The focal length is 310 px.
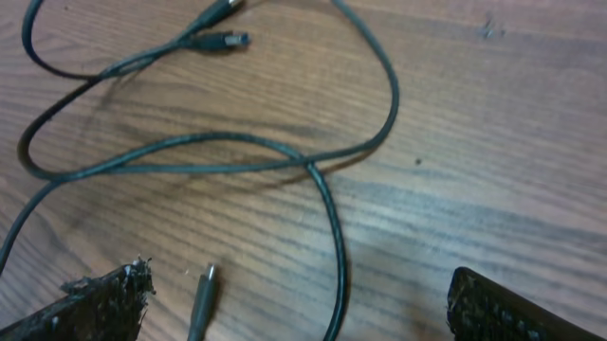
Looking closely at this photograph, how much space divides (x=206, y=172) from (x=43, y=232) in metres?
0.119

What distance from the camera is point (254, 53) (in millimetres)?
215

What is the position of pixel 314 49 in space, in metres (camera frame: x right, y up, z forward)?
(0.009, 0.080, 0.205)

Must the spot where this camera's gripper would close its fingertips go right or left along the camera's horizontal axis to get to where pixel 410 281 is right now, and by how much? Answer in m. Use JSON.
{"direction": "right", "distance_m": 0.052}

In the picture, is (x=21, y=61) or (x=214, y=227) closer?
(x=214, y=227)

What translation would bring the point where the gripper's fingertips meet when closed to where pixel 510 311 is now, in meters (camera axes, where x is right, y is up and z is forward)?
(0.047, 0.003, -0.027)

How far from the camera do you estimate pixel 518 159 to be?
154 mm

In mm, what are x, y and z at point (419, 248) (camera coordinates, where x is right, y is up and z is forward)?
(58, -39, 150)

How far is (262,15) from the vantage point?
226 mm

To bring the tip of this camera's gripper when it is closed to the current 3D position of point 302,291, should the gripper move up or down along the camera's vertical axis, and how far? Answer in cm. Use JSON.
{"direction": "down", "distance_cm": 2.7}

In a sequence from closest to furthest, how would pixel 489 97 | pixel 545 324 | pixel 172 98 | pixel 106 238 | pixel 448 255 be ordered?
pixel 545 324, pixel 448 255, pixel 489 97, pixel 106 238, pixel 172 98

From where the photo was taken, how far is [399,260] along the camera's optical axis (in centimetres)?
15.0

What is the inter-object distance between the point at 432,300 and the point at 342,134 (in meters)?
0.097

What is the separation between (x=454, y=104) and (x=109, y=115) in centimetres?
23.3

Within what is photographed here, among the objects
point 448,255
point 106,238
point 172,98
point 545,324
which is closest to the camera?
point 545,324

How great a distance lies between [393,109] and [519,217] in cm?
8.3

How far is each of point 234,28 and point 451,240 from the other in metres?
0.201

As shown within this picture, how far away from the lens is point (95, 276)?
7.17 inches

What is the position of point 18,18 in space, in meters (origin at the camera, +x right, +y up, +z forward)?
(-0.270, 0.144, 0.293)

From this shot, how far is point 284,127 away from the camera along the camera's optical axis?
0.189 m

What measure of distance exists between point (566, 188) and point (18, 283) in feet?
1.030

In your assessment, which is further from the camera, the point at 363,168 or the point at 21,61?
the point at 21,61

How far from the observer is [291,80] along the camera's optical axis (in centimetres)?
20.0

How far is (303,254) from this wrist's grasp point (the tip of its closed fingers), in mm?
67

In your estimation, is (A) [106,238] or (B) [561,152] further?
(A) [106,238]

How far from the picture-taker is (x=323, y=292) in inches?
6.00

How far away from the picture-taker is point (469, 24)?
0.187 metres
